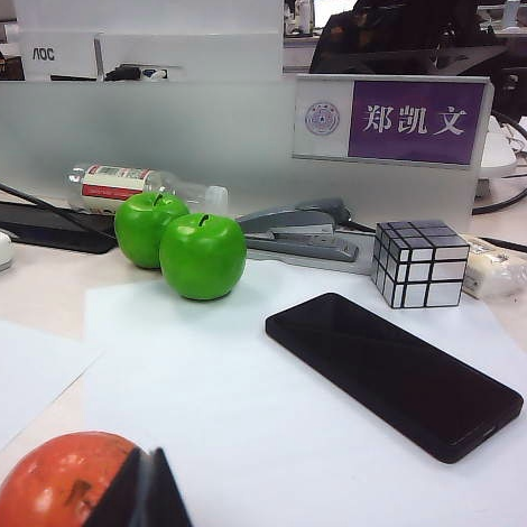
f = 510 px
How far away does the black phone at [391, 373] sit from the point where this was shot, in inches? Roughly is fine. 14 in.
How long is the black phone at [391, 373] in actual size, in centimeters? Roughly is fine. 17 cm.
